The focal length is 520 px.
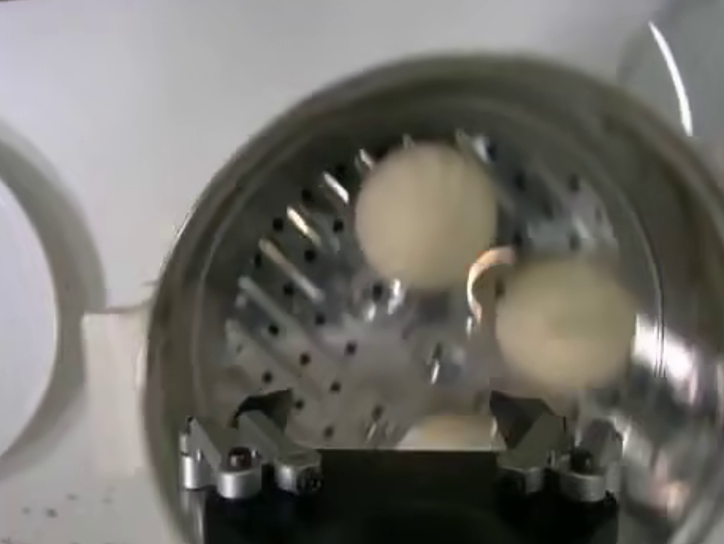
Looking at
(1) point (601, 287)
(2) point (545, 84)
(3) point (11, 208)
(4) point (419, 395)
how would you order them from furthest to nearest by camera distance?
(3) point (11, 208) > (4) point (419, 395) > (1) point (601, 287) > (2) point (545, 84)

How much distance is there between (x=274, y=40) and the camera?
415mm

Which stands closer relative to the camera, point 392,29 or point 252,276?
point 252,276

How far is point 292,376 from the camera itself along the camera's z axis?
30.4cm

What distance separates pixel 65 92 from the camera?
0.41 m

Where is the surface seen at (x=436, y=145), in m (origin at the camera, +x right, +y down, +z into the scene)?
(0.042, -0.072, 0.294)

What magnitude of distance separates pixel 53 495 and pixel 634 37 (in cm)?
63.7

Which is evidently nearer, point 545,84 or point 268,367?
point 545,84

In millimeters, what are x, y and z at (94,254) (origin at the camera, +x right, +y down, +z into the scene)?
(-219, -14, 425)

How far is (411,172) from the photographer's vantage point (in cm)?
25.8

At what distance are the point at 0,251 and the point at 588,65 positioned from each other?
19.79 inches

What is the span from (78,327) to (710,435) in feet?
1.48

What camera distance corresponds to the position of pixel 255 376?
30.2 cm

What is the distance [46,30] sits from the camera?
15.77 inches

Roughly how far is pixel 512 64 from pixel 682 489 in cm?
23.6

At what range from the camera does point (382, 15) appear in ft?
1.37

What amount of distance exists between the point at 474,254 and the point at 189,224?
140mm

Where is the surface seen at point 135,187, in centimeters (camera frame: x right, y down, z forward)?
(-18.3, -6.8, 42.0)

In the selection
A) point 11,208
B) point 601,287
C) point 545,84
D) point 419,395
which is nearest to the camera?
point 545,84

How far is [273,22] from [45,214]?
0.24 m

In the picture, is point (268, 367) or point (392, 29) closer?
point (268, 367)

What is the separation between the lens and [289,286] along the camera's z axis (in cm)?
30.0

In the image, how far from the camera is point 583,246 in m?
0.31
